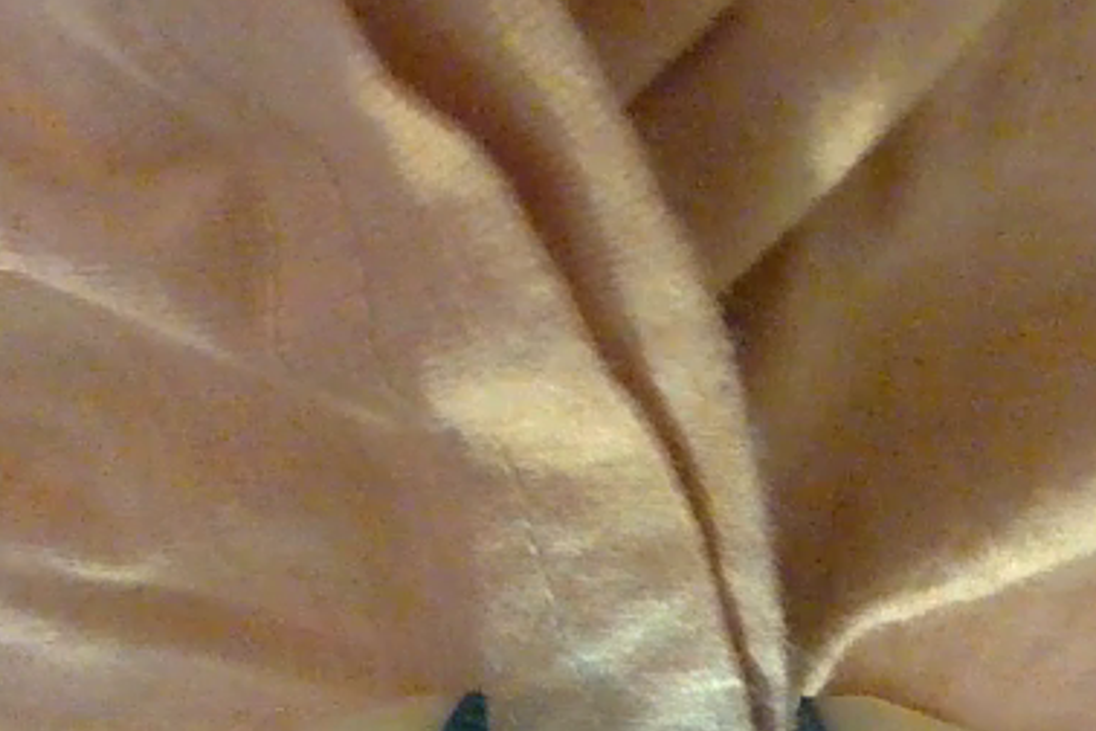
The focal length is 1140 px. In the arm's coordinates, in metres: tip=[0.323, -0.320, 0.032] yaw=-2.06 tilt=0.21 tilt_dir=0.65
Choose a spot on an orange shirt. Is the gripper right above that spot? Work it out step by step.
Orange shirt: at (581, 500)
Where the gripper would land: (636, 680)
Gap right in the image ≈ -0.004 m
Gap up in the image ≈ 0.017 m
Image right, in the arm's axes = (cos(yaw), sin(yaw)) = (cos(-2.06), sin(-2.06)) = (-0.470, -0.883)
Image up, in the arm's axes = (-sin(yaw), cos(yaw)) = (0.883, -0.470)
Move = gap right * image right + gap up * image up = -0.004 * (-0.470, -0.883) + 0.017 * (0.883, -0.470) = (0.017, -0.004) m
Goal = tip + move = (0.323, -0.320) + (0.017, -0.004) = (0.340, -0.324) m
Length of the move = sqrt(0.017^2 + (-0.004)^2) = 0.017 m
Lined up (within 0.02 m)? 0.017 < 0.02, so yes
